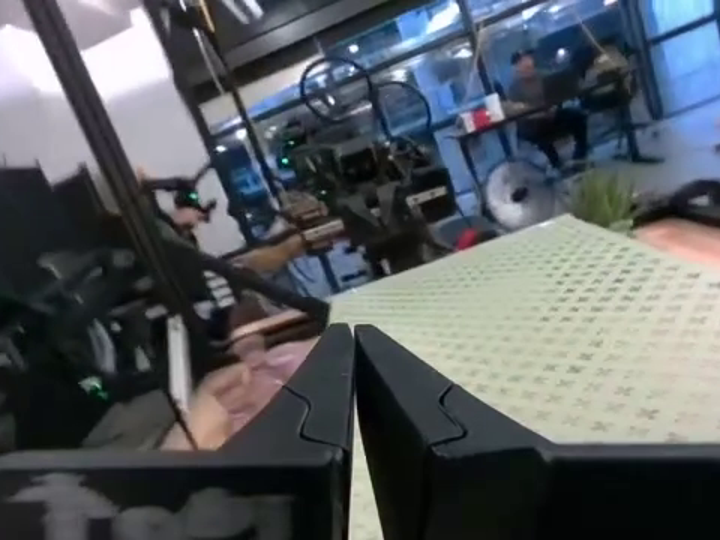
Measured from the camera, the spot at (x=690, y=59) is 157 inches away.
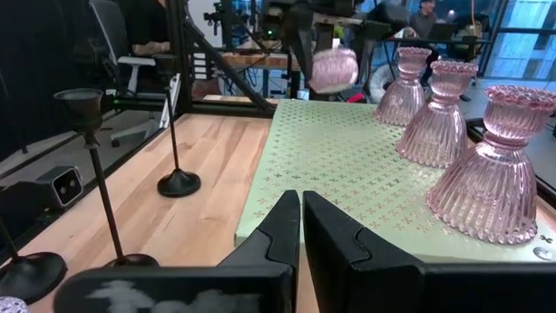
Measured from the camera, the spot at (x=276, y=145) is 12 inches away.
